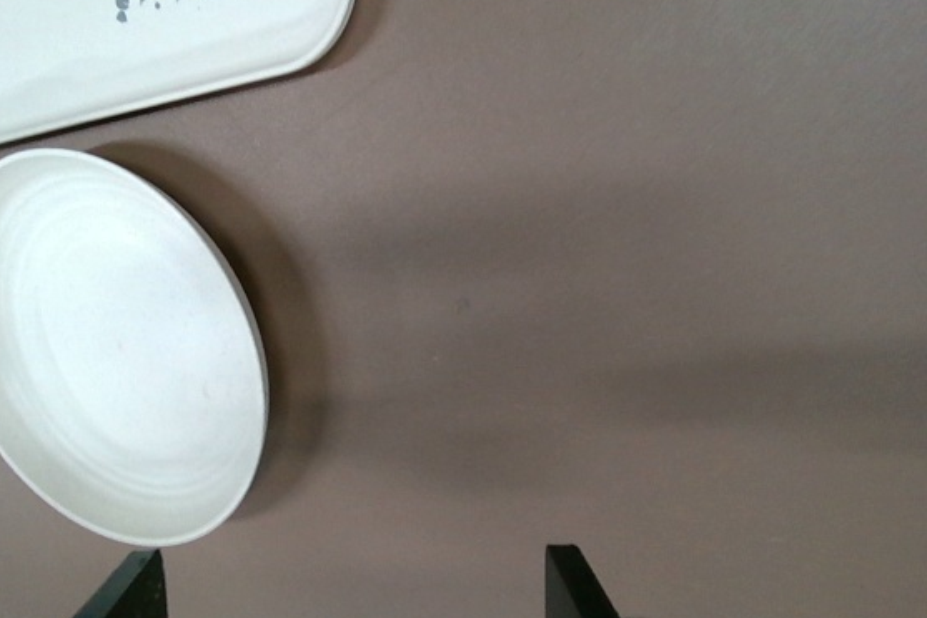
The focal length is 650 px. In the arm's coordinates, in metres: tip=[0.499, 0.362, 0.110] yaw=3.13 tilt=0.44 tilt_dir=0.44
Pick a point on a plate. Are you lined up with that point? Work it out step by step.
Plate: pixel (104, 342)
Where the gripper would land: (476, 395)
Gap right in the picture ~ -0.191 m
Gap up in the picture ~ 0.002 m
Picture right, in the arm's axes = (cos(yaw), sin(yaw)) = (cos(3.13), sin(3.13)) = (-1.000, 0.012)
Picture up, in the arm's axes = (-sin(yaw), cos(yaw)) = (-0.012, -1.000)
Move = gap right * picture right + gap up * picture up = -0.191 * (-1.000, 0.012) + 0.002 * (-0.012, -1.000) = (0.191, -0.004) m
Goal = tip + move = (0.499, 0.362) + (0.191, -0.004) = (0.690, 0.358) m
Distance to move = sqrt(0.191**2 + (-0.004)**2) = 0.191 m
Lined up (within 0.02 m)? 0.191 >= 0.02, so no
